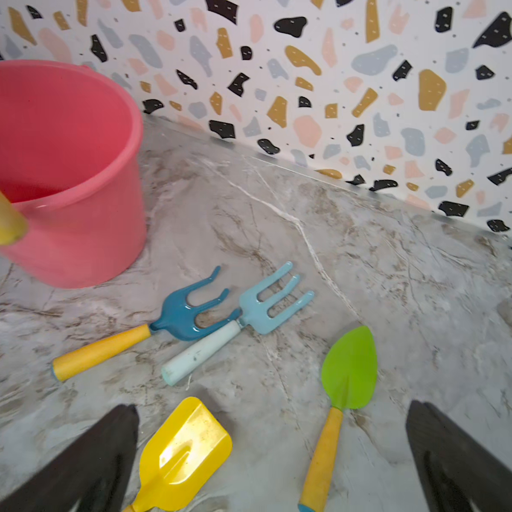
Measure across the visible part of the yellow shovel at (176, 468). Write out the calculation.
Actual size: about 7.0 cm
Edges: (147, 443), (200, 488)
Apparent size = sqrt((200 - 147)^2 + (488 - 443)^2) = 70 px
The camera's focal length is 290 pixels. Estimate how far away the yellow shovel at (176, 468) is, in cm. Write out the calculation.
Distance from the camera = focal length * actual size / apparent size = 290 * 7.0 / 70 = 29.0 cm
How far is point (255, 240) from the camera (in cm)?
47.0
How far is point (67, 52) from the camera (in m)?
0.559
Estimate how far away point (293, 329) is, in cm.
40.6
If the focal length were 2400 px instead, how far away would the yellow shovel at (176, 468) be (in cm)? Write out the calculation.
Distance from the camera = focal length * actual size / apparent size = 2400 * 7.0 / 70 = 240.0 cm
